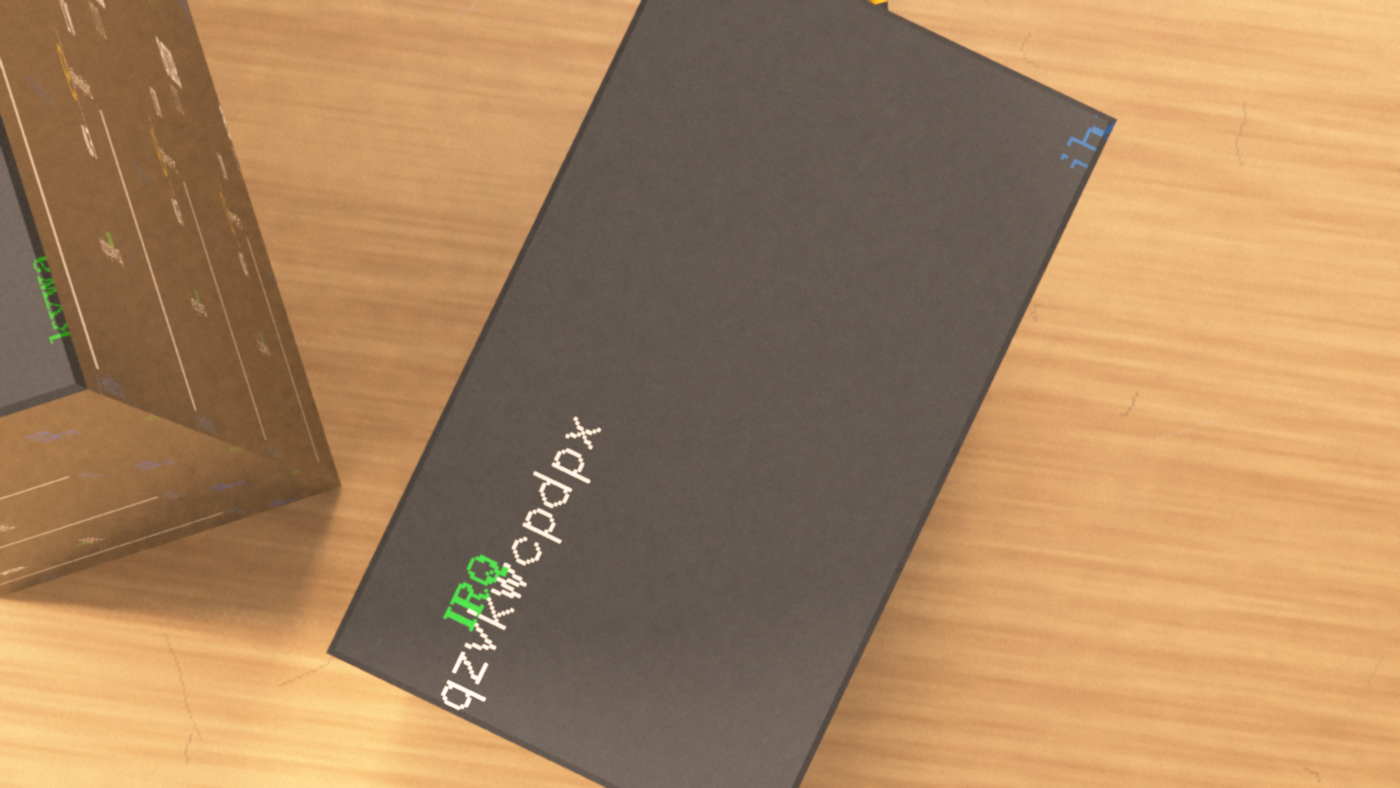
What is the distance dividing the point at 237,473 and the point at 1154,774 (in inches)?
6.99

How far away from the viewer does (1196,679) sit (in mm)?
693

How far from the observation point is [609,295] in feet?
1.68

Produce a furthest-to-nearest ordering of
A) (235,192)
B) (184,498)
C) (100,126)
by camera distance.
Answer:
(235,192) → (184,498) → (100,126)

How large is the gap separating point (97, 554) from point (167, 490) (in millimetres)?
94

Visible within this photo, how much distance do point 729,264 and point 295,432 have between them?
13.7cm

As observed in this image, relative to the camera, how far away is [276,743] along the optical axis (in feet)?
2.27

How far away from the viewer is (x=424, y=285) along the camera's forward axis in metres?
0.69

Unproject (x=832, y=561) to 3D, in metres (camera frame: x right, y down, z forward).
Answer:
(0.015, 0.019, 0.511)

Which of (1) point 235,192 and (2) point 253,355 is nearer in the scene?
(2) point 253,355

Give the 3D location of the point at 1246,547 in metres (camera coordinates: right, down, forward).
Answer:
(0.085, 0.024, 0.694)

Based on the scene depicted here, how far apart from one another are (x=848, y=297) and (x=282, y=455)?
11.4 cm

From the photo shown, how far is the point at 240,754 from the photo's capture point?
27.23 inches

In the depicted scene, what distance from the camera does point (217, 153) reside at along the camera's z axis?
0.66 meters

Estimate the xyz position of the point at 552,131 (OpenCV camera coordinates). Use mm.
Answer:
(-23, -41, 697)

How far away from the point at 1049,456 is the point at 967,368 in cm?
18.4

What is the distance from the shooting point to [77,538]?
2.002ft

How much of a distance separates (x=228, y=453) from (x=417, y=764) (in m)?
0.16

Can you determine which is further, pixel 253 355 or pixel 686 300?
pixel 253 355

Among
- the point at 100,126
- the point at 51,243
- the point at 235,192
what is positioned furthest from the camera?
the point at 235,192

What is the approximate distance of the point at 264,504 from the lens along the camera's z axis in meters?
0.67

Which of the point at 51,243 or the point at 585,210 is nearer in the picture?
the point at 51,243

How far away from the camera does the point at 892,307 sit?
1.681ft
